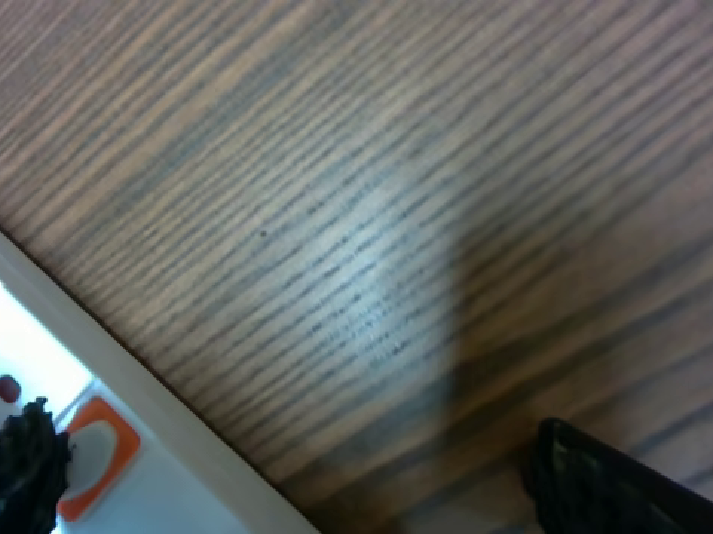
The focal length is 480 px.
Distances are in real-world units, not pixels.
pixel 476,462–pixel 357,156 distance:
72 mm
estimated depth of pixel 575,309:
103 mm
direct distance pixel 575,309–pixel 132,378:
99 mm
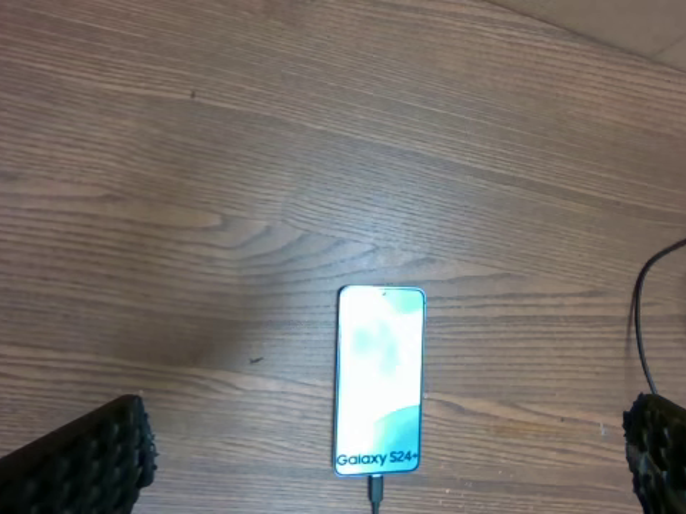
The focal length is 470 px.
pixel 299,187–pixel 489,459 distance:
298 mm
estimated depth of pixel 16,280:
349 mm
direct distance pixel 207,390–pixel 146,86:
243 mm
